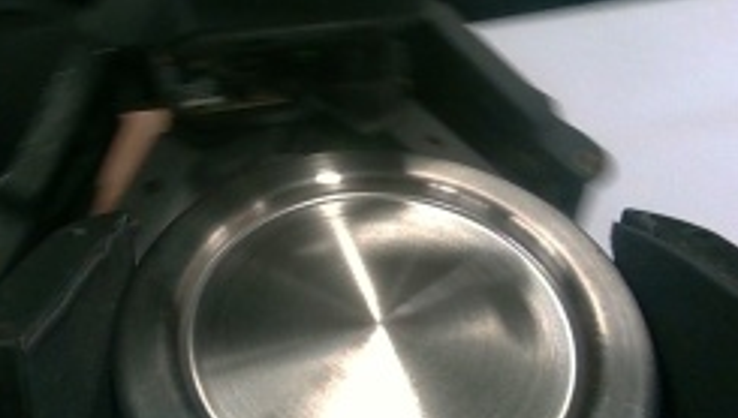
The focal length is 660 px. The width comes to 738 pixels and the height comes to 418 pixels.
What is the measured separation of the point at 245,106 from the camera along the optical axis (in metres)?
0.123

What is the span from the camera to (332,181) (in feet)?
0.295

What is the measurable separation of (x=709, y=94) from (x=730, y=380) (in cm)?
42.1

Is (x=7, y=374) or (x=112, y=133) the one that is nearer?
(x=7, y=374)

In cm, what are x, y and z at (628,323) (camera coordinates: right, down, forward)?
(3.1, 1.4, 8.2)

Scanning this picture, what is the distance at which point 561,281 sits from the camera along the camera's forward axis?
0.085 meters

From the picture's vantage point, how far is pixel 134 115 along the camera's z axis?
136 millimetres

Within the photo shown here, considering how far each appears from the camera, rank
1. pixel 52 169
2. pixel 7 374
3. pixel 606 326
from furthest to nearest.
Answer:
pixel 52 169, pixel 606 326, pixel 7 374

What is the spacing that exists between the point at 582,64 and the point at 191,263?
0.440 metres

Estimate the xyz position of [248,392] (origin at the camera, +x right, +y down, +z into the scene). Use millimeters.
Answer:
(-13, 20, 72)

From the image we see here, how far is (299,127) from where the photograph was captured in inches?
5.17

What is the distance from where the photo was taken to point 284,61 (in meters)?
0.126

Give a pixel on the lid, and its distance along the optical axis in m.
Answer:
[378, 350], 0.076 m

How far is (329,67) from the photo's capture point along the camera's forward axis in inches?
5.00

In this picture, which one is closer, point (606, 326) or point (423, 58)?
point (606, 326)

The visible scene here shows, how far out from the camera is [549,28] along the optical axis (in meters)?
0.506

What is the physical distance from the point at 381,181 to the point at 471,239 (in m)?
0.015
